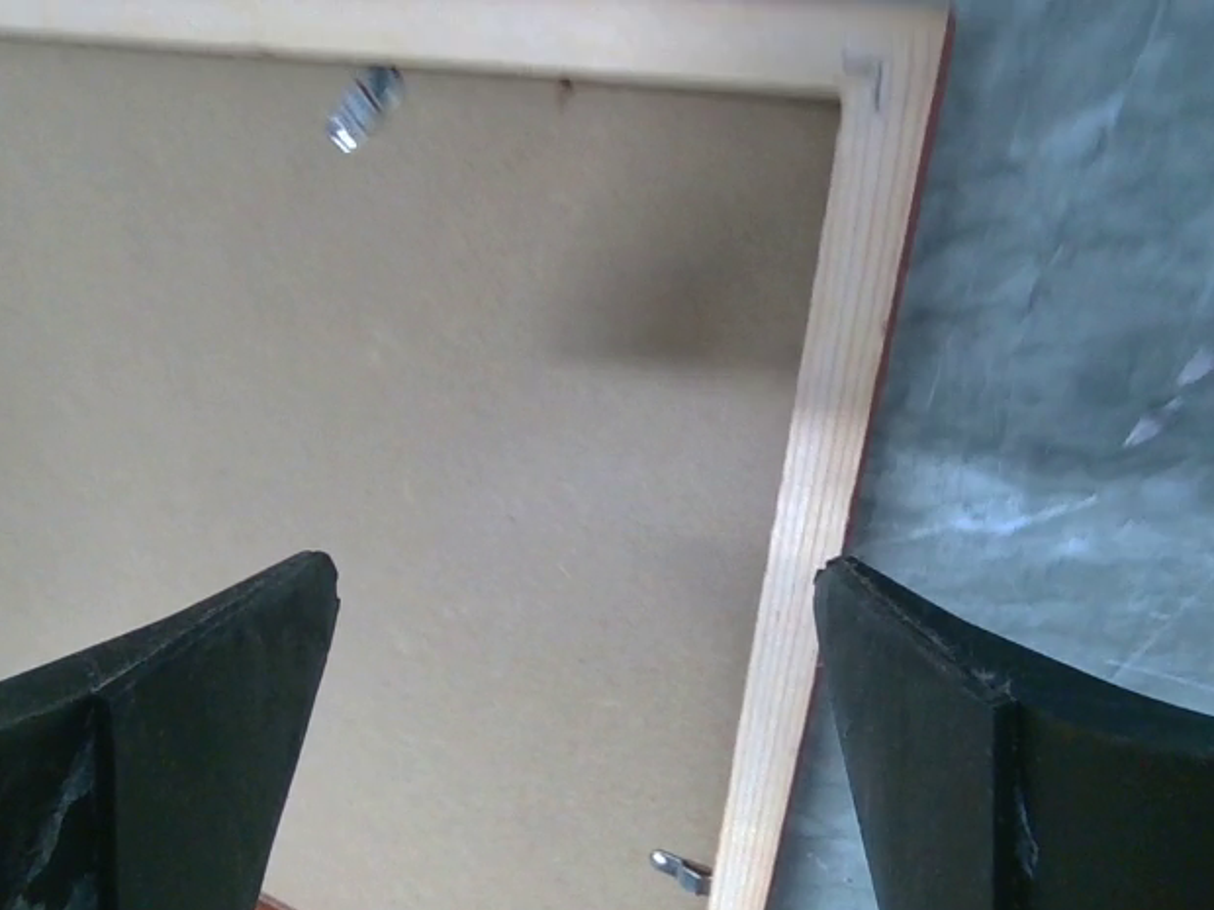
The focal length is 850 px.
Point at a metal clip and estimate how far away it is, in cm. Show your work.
Pixel: (692, 875)
Edge pixels: (650, 862), (708, 883)
Size in pixels = sqrt((708 - 650)^2 + (883 - 862)^2) = 62 px
Actual size ≈ 1.8 cm
Depth = focal length * actual size / size in pixels = 850 * 1.8 / 62 = 24.7 cm
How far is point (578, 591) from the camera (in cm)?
22.5
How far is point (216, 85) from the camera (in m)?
0.213
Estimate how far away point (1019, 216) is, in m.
0.152
